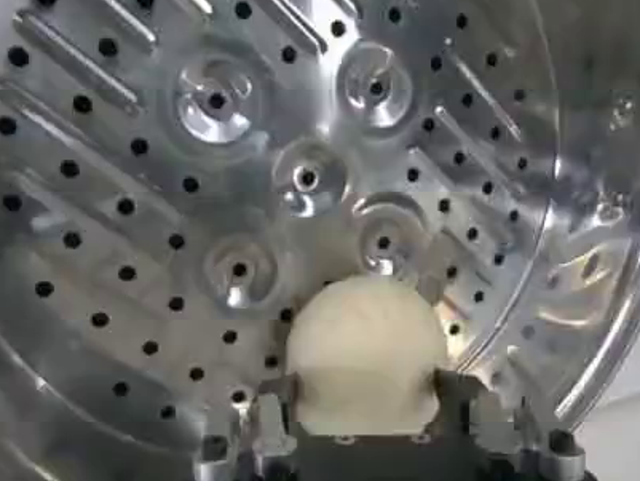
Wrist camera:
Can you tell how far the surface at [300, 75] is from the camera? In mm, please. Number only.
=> 210
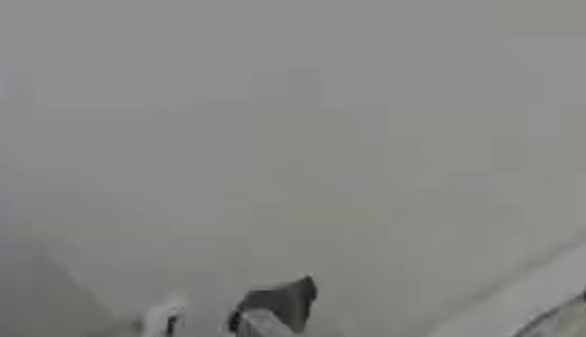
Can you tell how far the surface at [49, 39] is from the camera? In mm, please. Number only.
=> 770
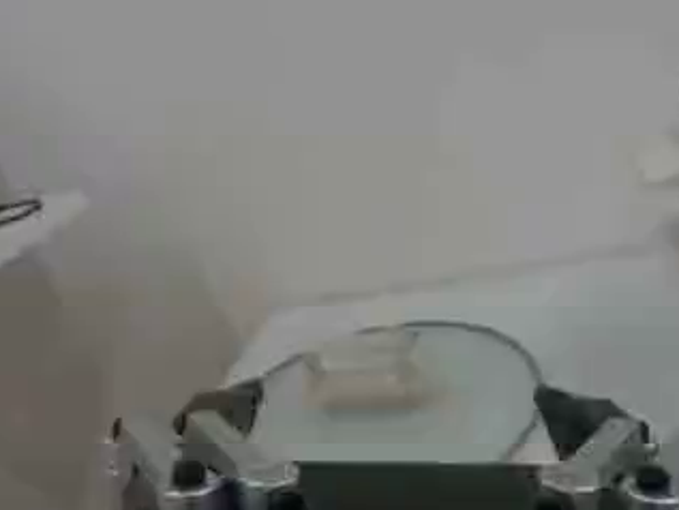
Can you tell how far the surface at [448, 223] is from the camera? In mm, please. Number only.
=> 793
